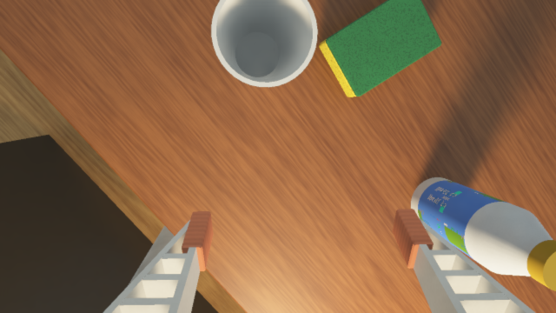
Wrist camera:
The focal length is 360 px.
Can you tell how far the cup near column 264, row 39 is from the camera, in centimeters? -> 33.1
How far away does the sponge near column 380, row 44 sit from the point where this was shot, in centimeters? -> 31.3
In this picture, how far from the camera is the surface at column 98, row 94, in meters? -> 0.327
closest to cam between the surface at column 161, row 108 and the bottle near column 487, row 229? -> bottle near column 487, row 229
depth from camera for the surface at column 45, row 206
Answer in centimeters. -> 76.7
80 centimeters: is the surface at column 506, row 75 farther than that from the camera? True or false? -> false
